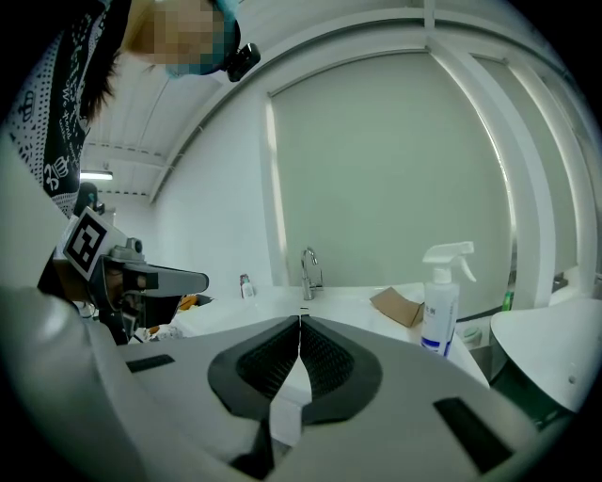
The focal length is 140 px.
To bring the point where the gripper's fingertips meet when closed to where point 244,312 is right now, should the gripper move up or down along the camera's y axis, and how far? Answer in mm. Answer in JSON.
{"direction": "down", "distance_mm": 266}

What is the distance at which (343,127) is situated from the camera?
738mm

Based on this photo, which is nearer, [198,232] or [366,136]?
[366,136]

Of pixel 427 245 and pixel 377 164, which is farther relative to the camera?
pixel 377 164

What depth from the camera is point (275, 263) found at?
870 millimetres

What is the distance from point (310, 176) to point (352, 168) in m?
0.27

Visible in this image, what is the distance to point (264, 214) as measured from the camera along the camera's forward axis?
83.7cm

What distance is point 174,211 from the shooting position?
157.1 cm

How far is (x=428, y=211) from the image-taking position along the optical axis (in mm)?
585

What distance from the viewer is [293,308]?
2.041ft

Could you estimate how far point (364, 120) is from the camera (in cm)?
67.8

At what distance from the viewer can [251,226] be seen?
881 millimetres

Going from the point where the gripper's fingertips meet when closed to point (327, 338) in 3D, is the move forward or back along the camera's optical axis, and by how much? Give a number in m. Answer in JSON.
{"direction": "back", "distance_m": 0.032}

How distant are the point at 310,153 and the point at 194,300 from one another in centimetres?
166.7

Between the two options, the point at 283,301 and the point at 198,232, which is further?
the point at 198,232

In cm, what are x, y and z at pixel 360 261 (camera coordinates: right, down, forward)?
(32.6, 8.8, 75.2)

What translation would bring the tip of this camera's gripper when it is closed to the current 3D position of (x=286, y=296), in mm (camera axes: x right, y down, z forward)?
(-83, 222, 626)

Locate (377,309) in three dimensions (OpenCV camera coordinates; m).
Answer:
(0.278, 0.237, 0.459)

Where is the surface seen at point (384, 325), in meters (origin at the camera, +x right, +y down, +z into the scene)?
(0.253, 0.248, 0.365)

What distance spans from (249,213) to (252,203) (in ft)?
0.21

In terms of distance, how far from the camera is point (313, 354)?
0.277 feet

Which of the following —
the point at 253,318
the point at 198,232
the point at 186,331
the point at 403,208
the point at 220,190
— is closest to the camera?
the point at 186,331

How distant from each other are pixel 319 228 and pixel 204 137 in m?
1.78

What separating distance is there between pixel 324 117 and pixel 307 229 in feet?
2.72

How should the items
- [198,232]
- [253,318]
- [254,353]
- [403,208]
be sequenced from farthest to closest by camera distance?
[198,232], [403,208], [253,318], [254,353]

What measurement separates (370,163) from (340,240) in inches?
19.29

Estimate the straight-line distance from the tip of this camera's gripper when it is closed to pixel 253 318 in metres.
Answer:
0.55
